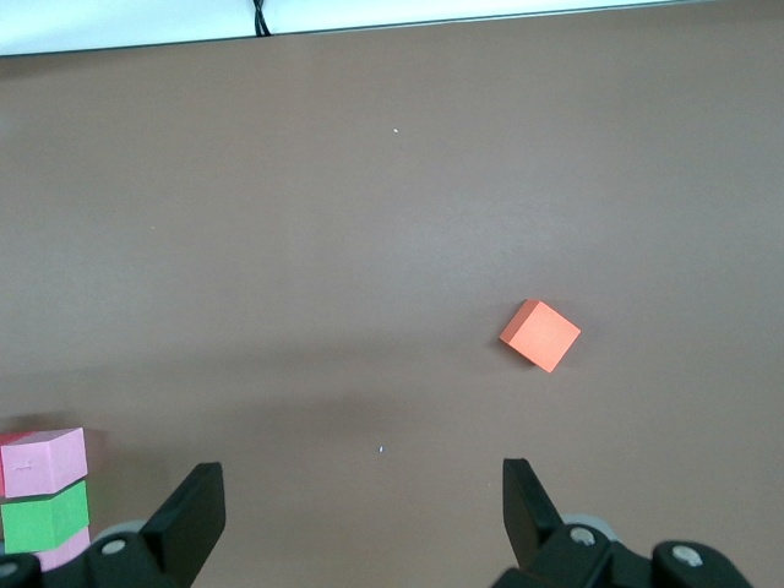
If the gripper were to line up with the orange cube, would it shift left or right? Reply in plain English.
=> Pretty sure it's right.
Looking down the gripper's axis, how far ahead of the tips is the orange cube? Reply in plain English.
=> About 15 in along the axis.
